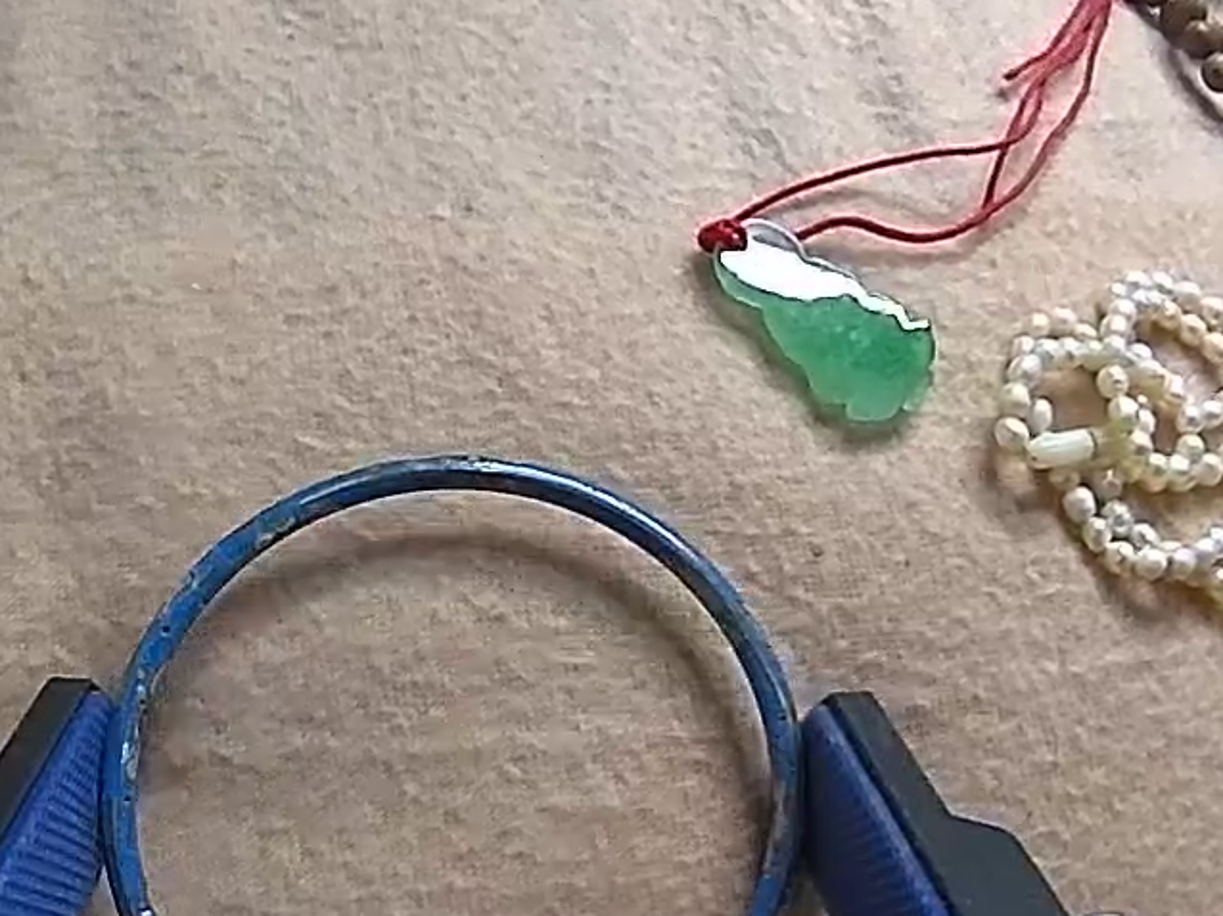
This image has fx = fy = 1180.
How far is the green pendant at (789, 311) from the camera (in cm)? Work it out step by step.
True size ~ 3.1 cm
Edge pixels: (713, 263), (920, 395)
Size in pixels = sqrt((920 - 713)**2 + (395 - 263)**2) = 246 px
Depth = focal length * true size / size in pixels = 1180 * 3.1 / 246 = 14.9 cm
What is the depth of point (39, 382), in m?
0.133
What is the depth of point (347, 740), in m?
0.118
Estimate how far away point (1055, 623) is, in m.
0.126
